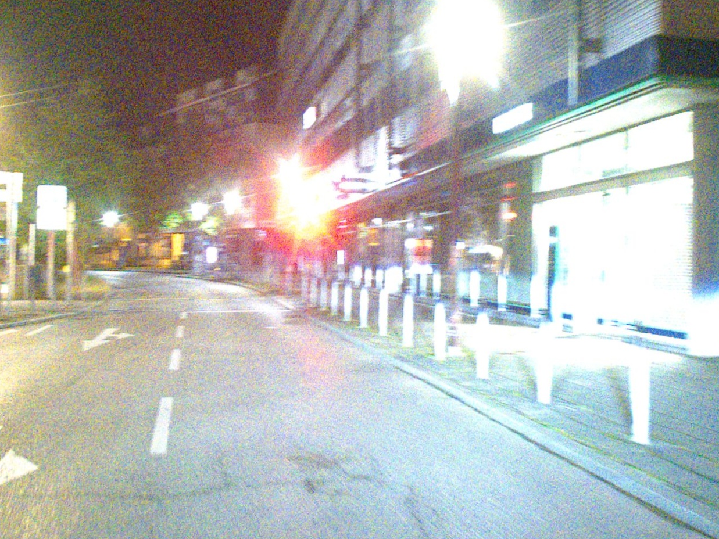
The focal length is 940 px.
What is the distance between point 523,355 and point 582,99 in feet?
11.9

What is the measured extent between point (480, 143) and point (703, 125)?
5.58m

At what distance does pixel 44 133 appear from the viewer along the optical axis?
1557 inches

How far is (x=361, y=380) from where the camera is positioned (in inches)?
460

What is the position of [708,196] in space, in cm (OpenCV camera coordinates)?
(500, -100, 1313)

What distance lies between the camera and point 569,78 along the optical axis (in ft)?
47.2

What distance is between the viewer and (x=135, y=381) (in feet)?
38.8

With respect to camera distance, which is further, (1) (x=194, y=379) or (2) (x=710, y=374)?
(1) (x=194, y=379)

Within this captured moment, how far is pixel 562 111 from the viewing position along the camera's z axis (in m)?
14.1

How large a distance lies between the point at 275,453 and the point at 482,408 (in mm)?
2536

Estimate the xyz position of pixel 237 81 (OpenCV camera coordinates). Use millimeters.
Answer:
(-9952, -14724, 77530)

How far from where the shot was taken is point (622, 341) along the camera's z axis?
604 inches

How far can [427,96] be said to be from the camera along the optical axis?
911 inches

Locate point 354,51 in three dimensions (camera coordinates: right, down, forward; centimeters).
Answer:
(-19, -769, 3464)

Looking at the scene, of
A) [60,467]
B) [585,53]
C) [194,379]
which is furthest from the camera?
[585,53]

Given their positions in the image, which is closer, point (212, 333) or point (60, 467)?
point (60, 467)

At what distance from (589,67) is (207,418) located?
7.70m

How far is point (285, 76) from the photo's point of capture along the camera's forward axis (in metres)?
64.4

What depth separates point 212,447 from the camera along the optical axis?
7.81m

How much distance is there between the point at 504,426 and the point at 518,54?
9.78m

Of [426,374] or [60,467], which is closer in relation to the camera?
[60,467]

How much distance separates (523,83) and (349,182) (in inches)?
564

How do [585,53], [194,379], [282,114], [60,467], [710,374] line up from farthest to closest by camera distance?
[282,114], [585,53], [194,379], [710,374], [60,467]
